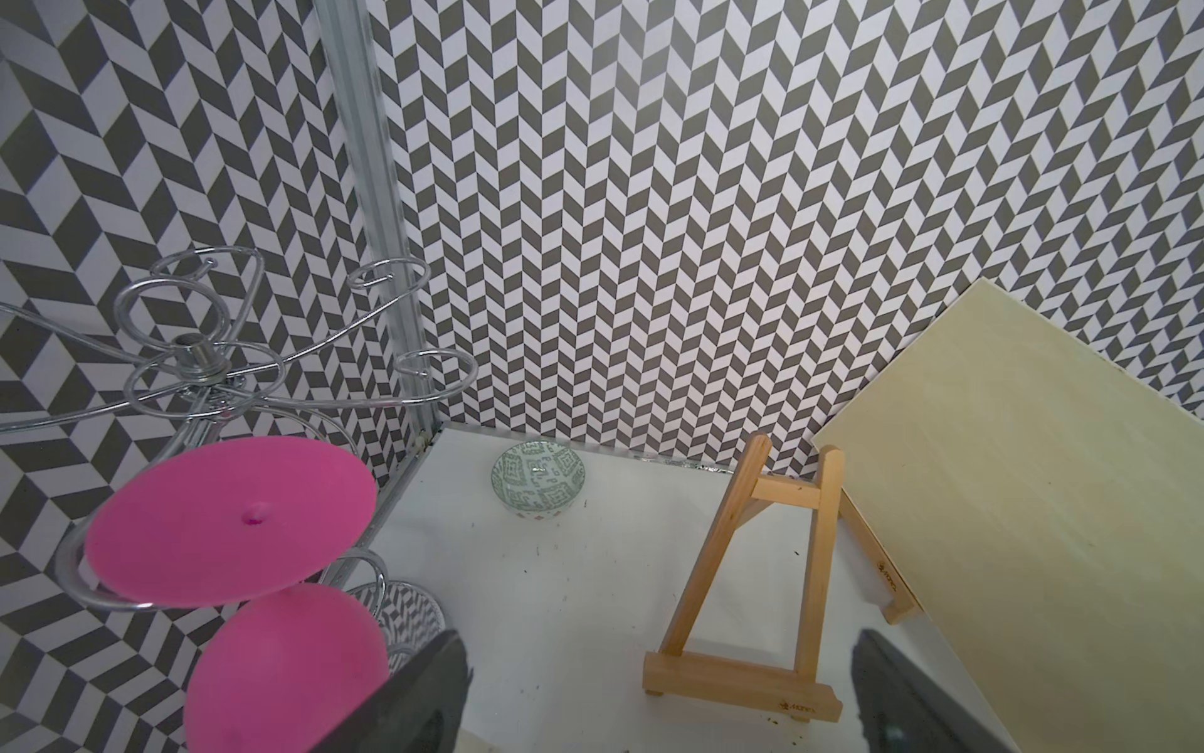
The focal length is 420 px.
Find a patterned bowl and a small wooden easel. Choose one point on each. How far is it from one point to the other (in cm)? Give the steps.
Patterned bowl: pixel (537, 477), depth ≈ 61.1 cm
Small wooden easel: pixel (679, 672), depth ≈ 40.8 cm
Offset across the image ≈ 22.2 cm
Depth offset = 61.1 - 40.8 = 20.3 cm
Straight-line distance = √(offset across the image² + depth offset²) = √(22.2² + 20.3²) = 30.1 cm
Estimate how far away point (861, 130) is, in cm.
44.1
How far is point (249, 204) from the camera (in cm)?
34.3
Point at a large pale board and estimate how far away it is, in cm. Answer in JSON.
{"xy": [1026, 477], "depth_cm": 43.3}
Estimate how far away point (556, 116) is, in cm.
45.6
